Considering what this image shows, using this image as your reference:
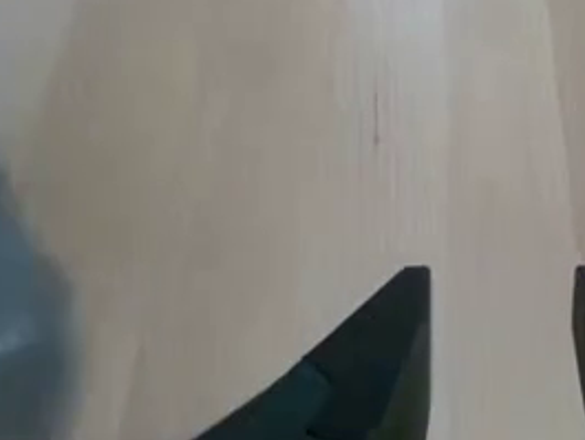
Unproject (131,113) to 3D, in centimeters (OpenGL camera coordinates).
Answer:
(-5.4, 3.7, -26.0)

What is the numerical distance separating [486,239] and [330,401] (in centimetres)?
18.1

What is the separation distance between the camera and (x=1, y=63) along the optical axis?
269mm

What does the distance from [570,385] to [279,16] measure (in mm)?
178

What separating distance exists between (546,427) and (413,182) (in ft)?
0.306

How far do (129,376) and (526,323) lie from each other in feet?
0.391

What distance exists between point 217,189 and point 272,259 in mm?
32

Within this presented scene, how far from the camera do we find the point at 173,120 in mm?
259

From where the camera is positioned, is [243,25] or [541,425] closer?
[541,425]

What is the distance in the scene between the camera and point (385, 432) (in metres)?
0.068

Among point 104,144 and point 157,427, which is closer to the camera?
point 157,427

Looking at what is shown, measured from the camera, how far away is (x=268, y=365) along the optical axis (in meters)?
0.209

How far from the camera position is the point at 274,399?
0.227 feet

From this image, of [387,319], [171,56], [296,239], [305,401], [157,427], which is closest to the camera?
[305,401]

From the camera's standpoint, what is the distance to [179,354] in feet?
0.690

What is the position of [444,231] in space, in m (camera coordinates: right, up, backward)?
(0.052, -0.004, -0.238)

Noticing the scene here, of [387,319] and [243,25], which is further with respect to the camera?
[243,25]

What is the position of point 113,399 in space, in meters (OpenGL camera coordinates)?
(-0.046, -0.047, -0.204)

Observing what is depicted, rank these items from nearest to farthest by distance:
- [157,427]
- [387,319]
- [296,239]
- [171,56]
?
[387,319], [157,427], [296,239], [171,56]

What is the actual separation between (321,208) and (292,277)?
0.092 feet

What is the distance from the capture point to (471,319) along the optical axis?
221 millimetres

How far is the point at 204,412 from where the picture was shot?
0.203 meters

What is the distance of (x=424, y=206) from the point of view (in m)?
0.243
